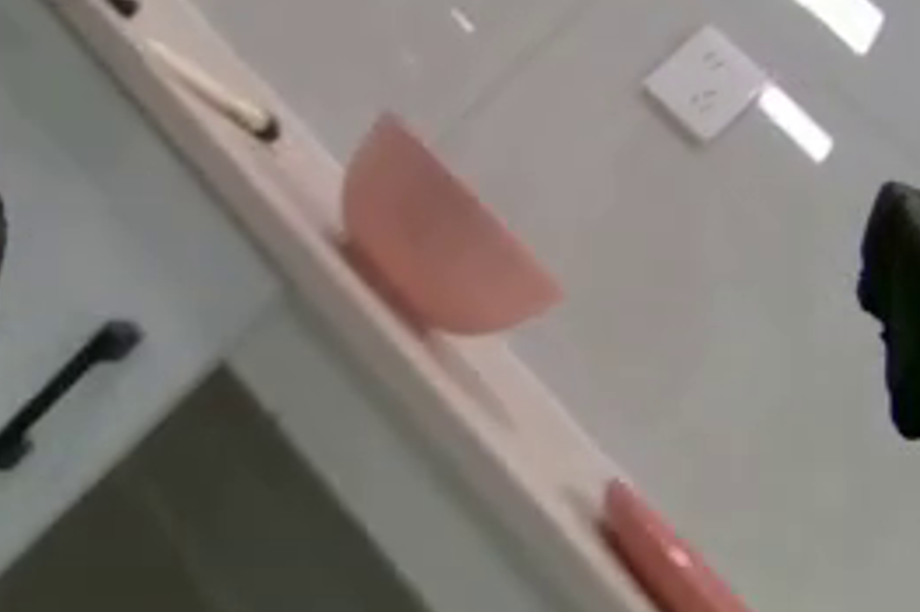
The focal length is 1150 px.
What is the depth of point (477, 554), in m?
0.515
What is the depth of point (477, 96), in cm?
119.4
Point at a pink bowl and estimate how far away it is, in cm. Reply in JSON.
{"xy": [432, 246], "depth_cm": 59.6}
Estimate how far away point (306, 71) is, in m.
1.264
